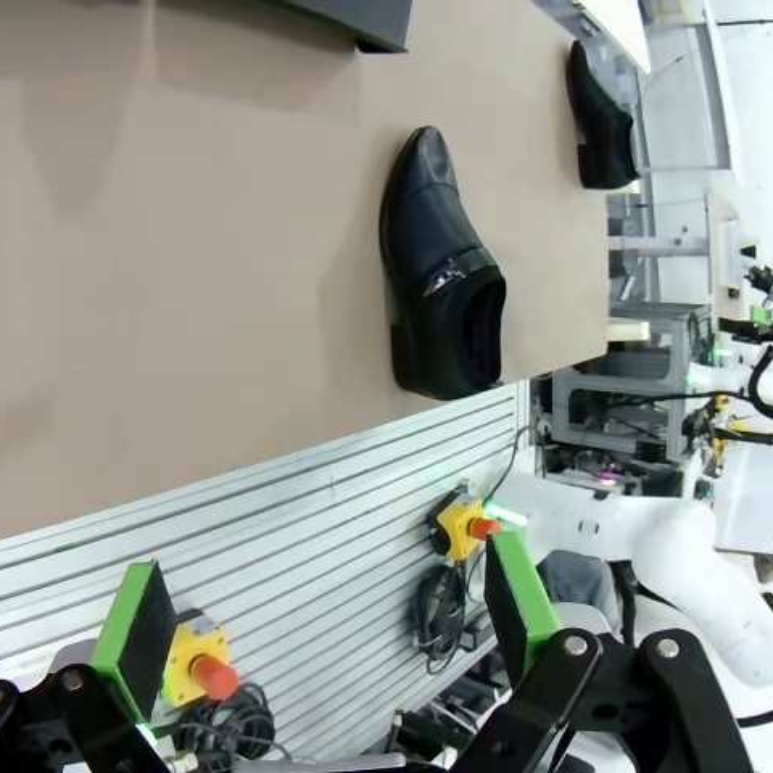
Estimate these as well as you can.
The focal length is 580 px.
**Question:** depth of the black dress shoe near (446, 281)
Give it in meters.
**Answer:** 0.512 meters

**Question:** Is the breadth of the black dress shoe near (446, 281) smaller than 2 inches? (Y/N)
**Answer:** N

